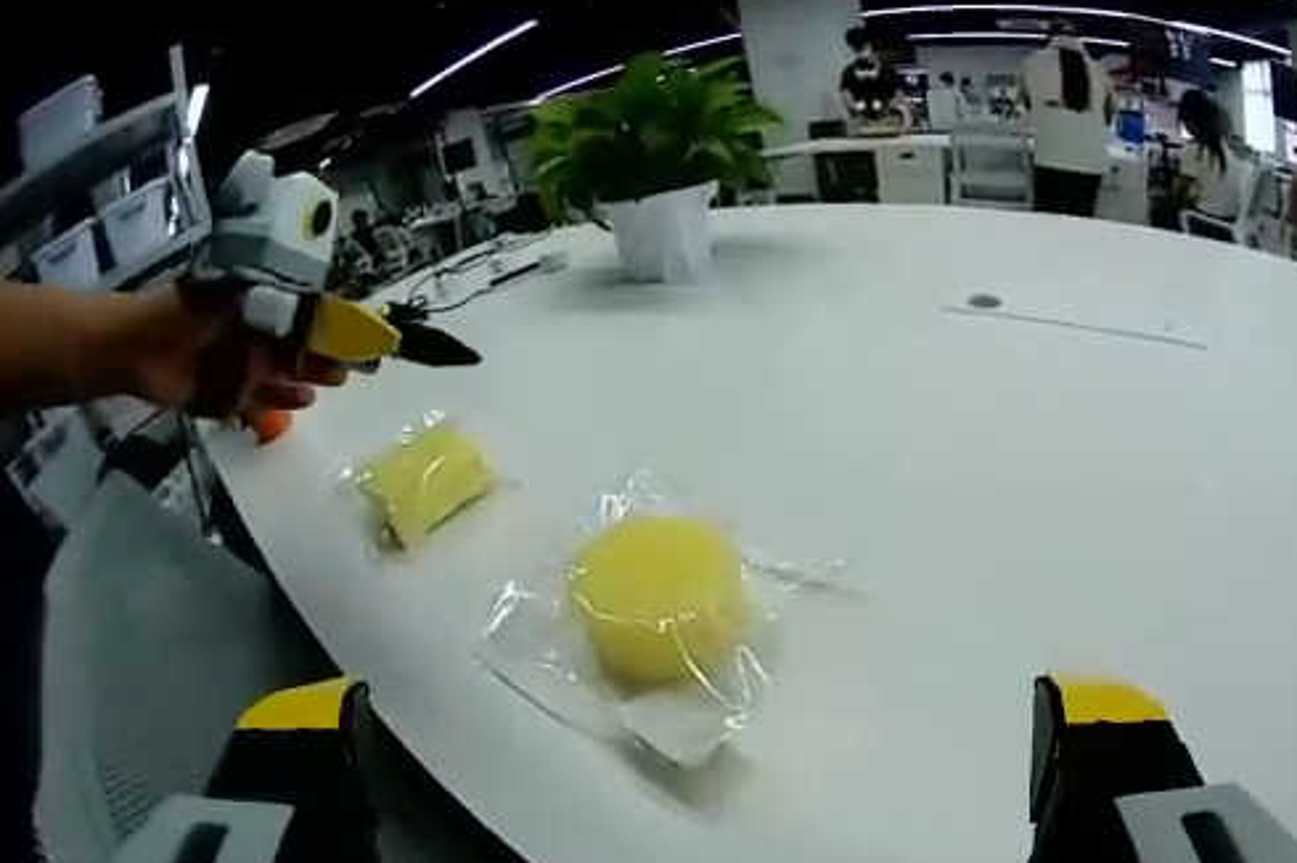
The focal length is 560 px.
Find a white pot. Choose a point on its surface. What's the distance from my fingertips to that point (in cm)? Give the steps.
Where the fingertips would meet: pixel (748, 670), depth ≈ 12.8 cm
White pot: pixel (663, 239), depth ≈ 74.1 cm
Forward = object depth - fingertip depth = 74.1 - 12.8 = 61.3 cm
Right of the fingertips ≈ -6.6 cm
Down from the fingertips ≈ -33.8 cm
Distance = √(forward² + right² + down²) = √(61.3² + (-6.6)² + (-33.8)²) = 70.3 cm
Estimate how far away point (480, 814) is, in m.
0.180
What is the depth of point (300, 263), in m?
0.251
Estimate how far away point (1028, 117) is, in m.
2.009
